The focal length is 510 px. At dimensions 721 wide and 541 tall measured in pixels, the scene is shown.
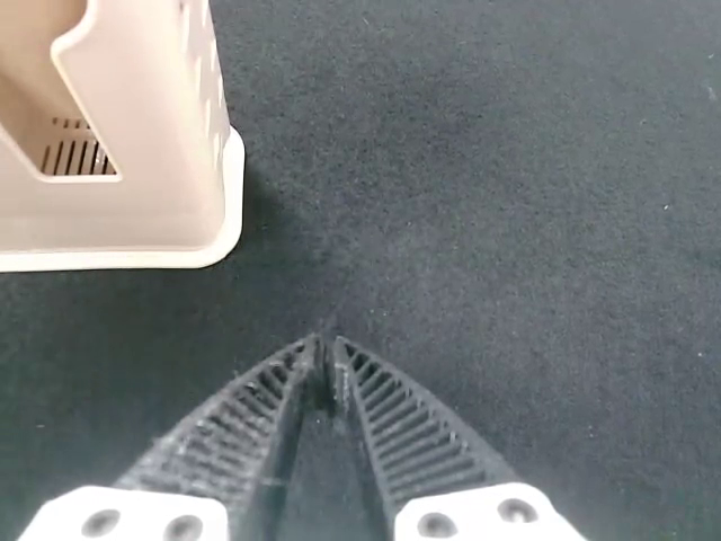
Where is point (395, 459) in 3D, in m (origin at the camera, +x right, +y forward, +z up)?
(0.008, 0.093, -0.035)

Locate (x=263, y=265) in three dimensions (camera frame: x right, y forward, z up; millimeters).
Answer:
(-36, 199, 0)

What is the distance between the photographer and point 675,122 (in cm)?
24.2

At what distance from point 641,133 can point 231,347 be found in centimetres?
20.6

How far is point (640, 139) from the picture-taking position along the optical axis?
0.237 m

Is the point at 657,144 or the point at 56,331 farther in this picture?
the point at 657,144

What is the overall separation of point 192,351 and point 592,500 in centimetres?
14.7

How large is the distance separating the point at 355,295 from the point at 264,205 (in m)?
0.054

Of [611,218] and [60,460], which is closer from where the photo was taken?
[60,460]

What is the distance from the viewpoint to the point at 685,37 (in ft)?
0.873

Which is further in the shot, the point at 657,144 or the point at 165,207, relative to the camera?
the point at 657,144

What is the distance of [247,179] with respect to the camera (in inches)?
8.43

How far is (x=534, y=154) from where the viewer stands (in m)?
0.229

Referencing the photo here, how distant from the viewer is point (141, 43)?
110mm

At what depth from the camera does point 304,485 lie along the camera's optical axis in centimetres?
16.7

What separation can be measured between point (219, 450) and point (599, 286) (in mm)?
169

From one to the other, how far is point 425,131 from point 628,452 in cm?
15.0

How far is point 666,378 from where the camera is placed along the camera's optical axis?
193 mm

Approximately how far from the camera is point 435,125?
232 mm

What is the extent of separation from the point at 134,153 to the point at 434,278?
4.59 inches

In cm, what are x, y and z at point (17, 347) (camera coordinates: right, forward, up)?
(-11.8, 18.0, -2.9)
